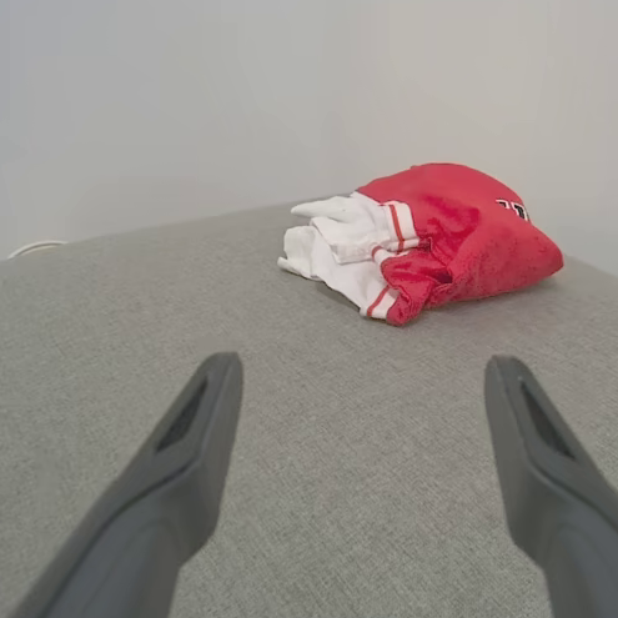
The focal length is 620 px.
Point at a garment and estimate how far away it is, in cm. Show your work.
Pixel: (426, 242)
Edge pixels: (306, 276), (525, 209)
Size in the image = sqrt((525 - 306)^2 + (276 - 209)^2) = 229 px
Actual size: about 16.2 cm
Depth = focal length * actual size / size in the image = 620 * 16.2 / 229 = 43.9 cm
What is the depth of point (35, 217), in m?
0.951
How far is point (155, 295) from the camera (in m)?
0.424
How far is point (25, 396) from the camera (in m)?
0.342
